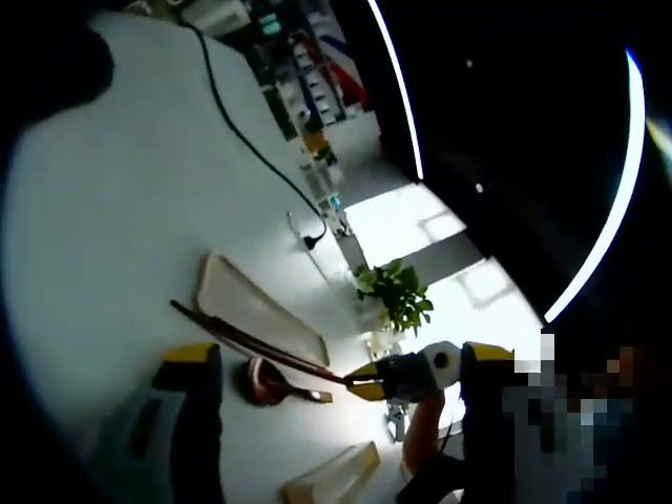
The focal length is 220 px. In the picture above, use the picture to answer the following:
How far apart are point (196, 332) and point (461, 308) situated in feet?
9.773

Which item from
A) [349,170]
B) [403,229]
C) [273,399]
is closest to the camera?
[273,399]

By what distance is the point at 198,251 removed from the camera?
0.142 metres

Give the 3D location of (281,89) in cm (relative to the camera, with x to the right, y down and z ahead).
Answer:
(-77.8, -205.5, 219.3)

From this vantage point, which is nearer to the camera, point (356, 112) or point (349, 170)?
point (356, 112)

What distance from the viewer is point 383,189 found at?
4574 mm

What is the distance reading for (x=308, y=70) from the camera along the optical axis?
336.1cm

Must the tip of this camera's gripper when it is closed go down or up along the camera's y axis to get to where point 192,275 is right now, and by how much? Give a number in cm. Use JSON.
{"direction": "up", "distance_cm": 3.3}

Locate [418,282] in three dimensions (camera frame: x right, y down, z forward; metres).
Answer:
(0.379, 0.164, 1.049)

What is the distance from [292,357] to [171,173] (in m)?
0.213

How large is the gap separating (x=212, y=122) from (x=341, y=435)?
1.505 feet

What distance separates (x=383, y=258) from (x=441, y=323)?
1388 mm

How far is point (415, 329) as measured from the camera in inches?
39.70

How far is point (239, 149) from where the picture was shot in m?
0.296

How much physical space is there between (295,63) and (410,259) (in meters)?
4.366

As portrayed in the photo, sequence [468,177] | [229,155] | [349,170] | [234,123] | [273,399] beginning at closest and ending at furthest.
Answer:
[273,399] < [229,155] < [234,123] < [468,177] < [349,170]

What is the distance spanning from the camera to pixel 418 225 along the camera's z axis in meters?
3.652

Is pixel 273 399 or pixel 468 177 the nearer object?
pixel 273 399

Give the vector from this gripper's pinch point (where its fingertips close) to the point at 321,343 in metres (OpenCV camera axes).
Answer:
(-0.031, 0.100, 0.207)

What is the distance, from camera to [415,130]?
340.1 centimetres

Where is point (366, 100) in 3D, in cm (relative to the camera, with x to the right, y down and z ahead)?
(56.1, -345.6, 420.6)

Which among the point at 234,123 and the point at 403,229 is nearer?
the point at 234,123

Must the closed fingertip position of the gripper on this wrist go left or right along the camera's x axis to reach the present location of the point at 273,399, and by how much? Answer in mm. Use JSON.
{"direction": "left", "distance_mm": 51}

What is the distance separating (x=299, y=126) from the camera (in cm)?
251.2

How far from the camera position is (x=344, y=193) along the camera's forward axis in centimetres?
481.6

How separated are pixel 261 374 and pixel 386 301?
964 millimetres

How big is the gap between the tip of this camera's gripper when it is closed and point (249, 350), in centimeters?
8.5
